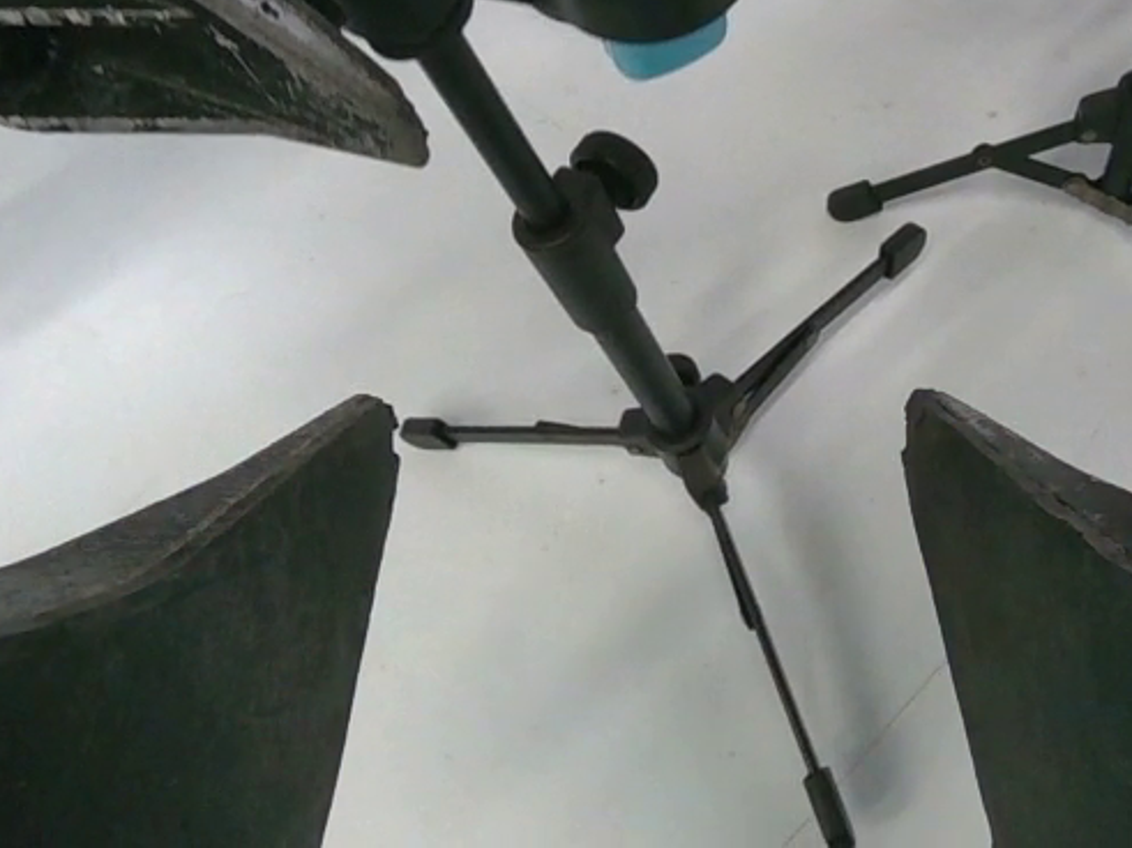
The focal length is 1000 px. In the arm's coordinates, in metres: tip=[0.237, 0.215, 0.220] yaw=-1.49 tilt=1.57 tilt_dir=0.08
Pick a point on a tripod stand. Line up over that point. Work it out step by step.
Tripod stand: at (635, 319)
Spot straight below the gripper: (742, 767)
Error right in the image ≈ -0.013 m
Error up in the image ≈ 0.072 m
Image right, in the arm's axes = (cos(yaw), sin(yaw)) = (cos(-1.49), sin(-1.49)) = (0.081, -0.997)
Image up, in the arm's axes = (-sin(yaw), cos(yaw)) = (0.997, 0.081)
Move = error right * image right + error up * image up = -0.013 * (0.081, -0.997) + 0.072 * (0.997, 0.081) = (0.071, 0.019) m
Target = tip + move = (0.237, 0.215) + (0.071, 0.019) = (0.308, 0.234) m
Length of the move = sqrt(0.071^2 + 0.019^2) = 0.073 m
Lined up before moving (within 0.02 m)? 0.073 >= 0.02, so no
